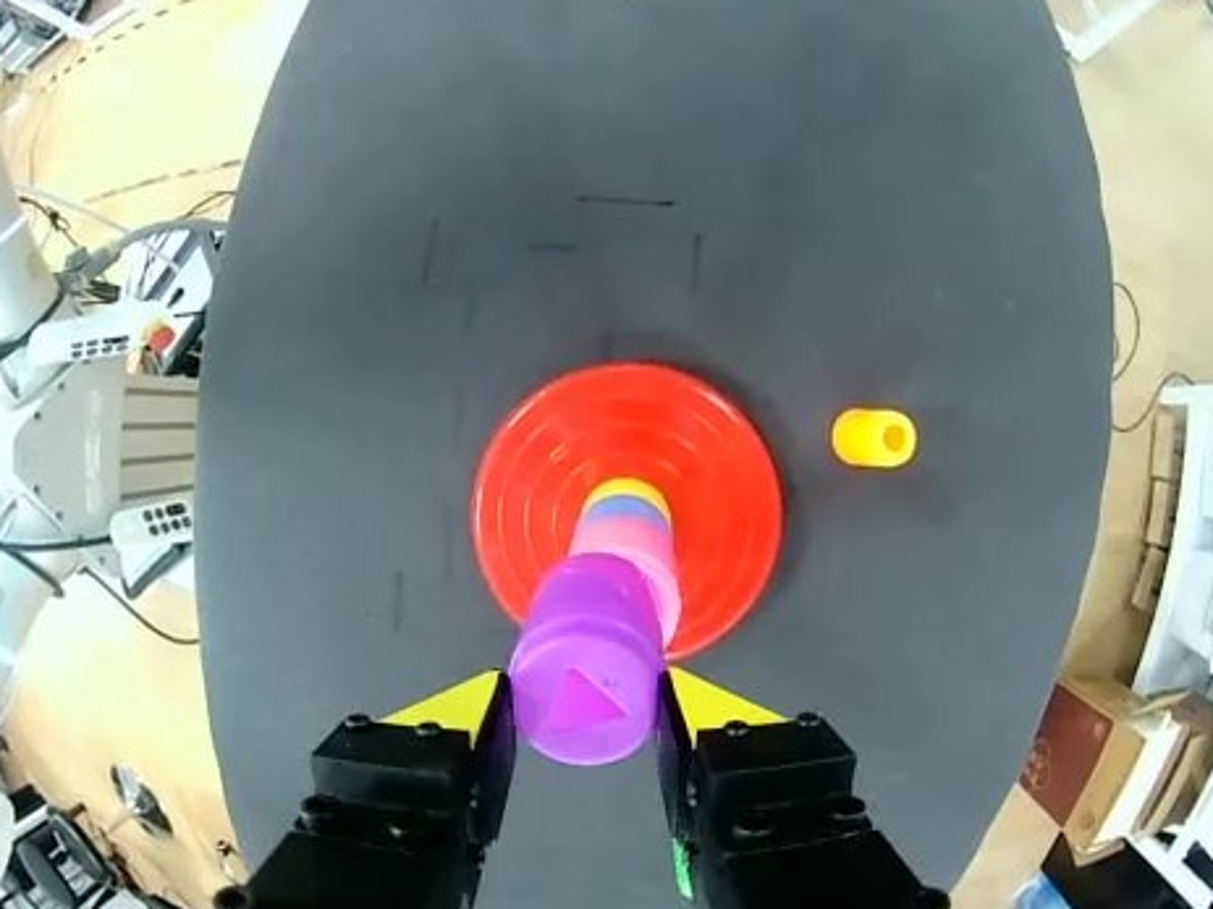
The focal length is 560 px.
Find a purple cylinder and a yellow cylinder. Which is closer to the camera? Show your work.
Purple cylinder: pixel (585, 666), depth: about 10.6 cm
Yellow cylinder: pixel (871, 436), depth: about 25.6 cm
Comparison: 10.6 < 25.6
Answer: purple cylinder
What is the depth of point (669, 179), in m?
0.290
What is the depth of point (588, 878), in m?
0.347
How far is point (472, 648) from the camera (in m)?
0.333
